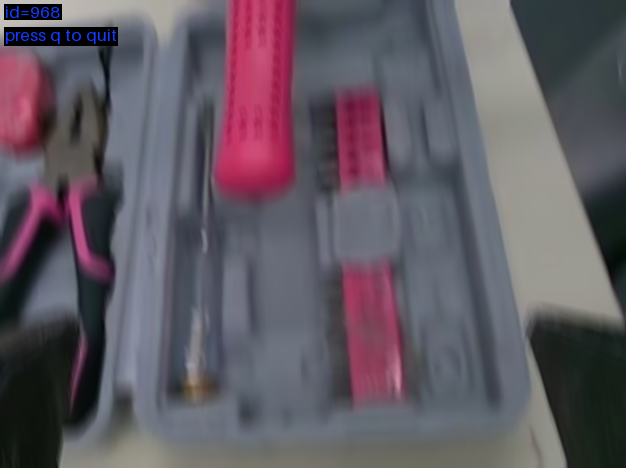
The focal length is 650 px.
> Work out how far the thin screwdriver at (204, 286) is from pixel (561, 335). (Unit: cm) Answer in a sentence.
The direct distance between the thin screwdriver at (204, 286) and pixel (561, 335) works out to 15.0 centimeters.
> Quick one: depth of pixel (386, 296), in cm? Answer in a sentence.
The camera is separated from pixel (386, 296) by 21.2 centimeters.
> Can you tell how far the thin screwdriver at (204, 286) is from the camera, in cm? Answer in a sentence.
The thin screwdriver at (204, 286) sits 22.6 centimeters from the camera.
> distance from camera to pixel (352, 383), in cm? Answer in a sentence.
Pixel (352, 383) lies at roughly 20.1 centimeters from the camera.
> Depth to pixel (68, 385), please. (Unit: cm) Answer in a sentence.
The camera depth at pixel (68, 385) is 9.2 centimeters.
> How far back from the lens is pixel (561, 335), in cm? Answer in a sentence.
The distance from the camera to pixel (561, 335) comes out to 9.5 centimeters.
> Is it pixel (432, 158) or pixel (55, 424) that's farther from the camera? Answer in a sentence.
When pixel (432, 158) and pixel (55, 424) are compared by camera distance, the farther is pixel (432, 158).
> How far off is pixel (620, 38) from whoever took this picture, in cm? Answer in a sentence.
The depth of pixel (620, 38) is 38.0 centimeters.
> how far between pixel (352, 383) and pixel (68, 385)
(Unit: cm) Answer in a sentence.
Pixel (352, 383) and pixel (68, 385) are 12.2 centimeters apart.
